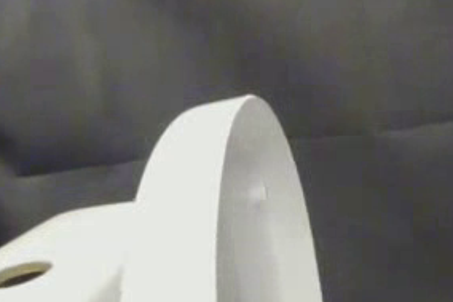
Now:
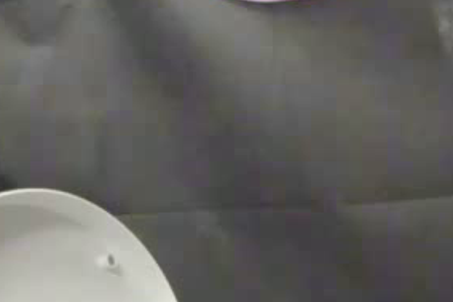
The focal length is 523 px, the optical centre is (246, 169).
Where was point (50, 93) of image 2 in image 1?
[39, 25]
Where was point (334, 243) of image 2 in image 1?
[370, 173]
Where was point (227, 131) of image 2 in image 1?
[254, 60]
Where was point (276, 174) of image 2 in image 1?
[310, 104]
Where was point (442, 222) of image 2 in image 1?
out of view
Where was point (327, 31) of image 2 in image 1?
out of view
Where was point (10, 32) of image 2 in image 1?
out of view
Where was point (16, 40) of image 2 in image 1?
out of view
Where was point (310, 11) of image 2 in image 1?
out of view
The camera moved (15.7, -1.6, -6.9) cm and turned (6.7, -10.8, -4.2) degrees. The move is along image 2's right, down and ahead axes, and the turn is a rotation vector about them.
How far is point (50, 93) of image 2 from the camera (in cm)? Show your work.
In image 1: (39, 25)
Lens distortion: too large to triangulate
Depth by eye ≈ 69.5 cm
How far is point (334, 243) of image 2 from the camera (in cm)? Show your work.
In image 1: (370, 173)
Lens distortion: too large to triangulate
Depth by eye ≈ 67.1 cm
